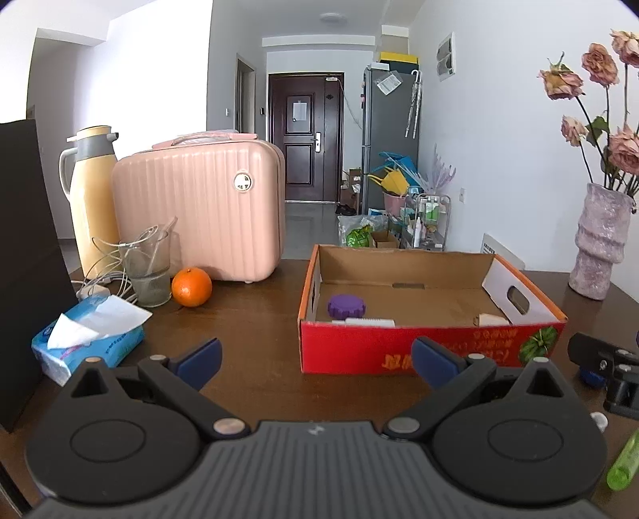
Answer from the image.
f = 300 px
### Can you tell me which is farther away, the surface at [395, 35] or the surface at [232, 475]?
The more distant is the surface at [395, 35].

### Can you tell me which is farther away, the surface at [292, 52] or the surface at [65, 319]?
The more distant is the surface at [292, 52].

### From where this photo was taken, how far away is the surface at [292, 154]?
Maybe 4.5m.

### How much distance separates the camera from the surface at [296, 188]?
4.7m from the camera.

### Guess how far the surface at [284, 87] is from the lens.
4.0m from the camera.

